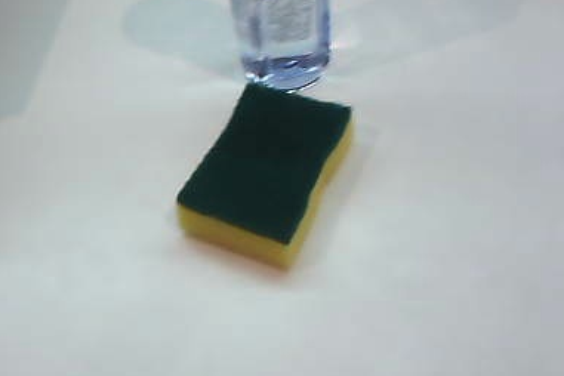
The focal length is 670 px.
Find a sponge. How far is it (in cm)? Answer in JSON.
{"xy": [268, 163], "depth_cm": 38.7}
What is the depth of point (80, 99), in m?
0.484
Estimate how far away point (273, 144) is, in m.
0.396
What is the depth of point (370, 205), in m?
0.387
